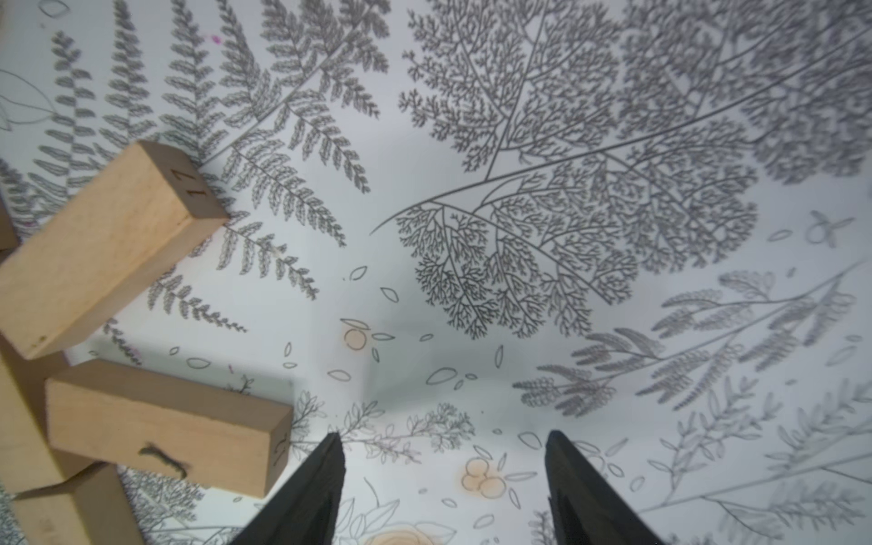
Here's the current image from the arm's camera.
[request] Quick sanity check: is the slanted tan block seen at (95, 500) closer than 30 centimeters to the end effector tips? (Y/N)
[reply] Y
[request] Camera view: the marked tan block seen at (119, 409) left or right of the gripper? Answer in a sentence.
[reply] Horizontally, the marked tan block seen at (119, 409) is offset from the gripper to the left.
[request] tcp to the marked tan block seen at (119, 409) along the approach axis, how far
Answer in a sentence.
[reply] The along-axis distance from the fingertips to the marked tan block seen at (119, 409) works out to 0.7 centimeters.
